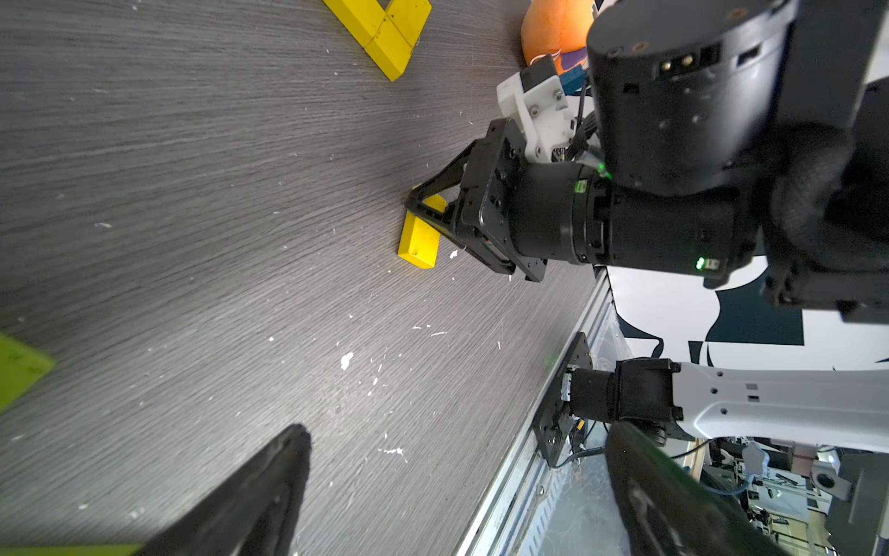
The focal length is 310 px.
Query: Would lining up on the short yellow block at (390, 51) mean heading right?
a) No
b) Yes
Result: a) No
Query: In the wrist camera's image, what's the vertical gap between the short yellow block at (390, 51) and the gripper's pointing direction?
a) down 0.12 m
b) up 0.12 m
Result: b) up 0.12 m
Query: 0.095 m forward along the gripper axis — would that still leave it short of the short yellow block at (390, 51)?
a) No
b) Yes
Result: b) Yes
